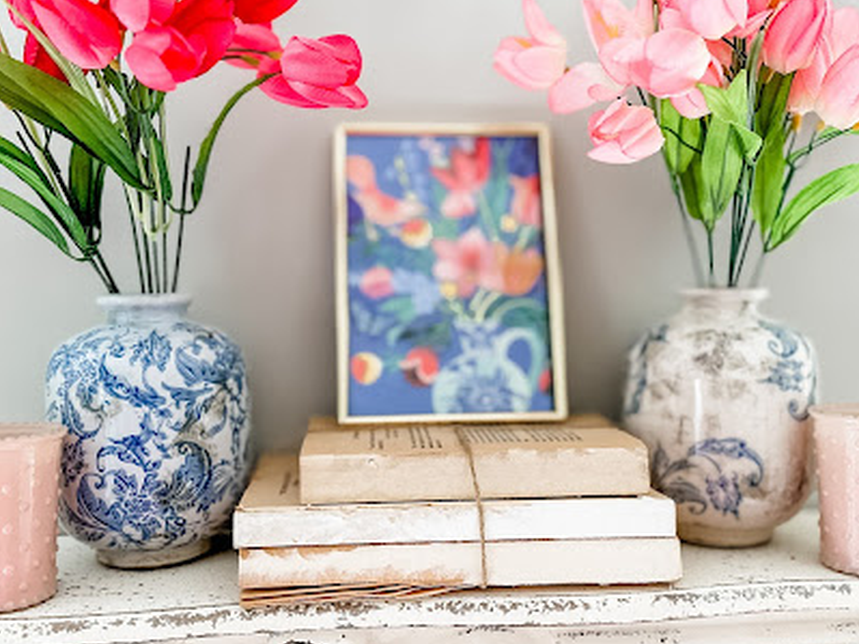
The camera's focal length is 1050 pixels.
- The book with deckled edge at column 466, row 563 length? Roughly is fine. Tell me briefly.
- Approximately 22 cm.
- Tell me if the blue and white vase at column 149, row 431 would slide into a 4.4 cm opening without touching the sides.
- no
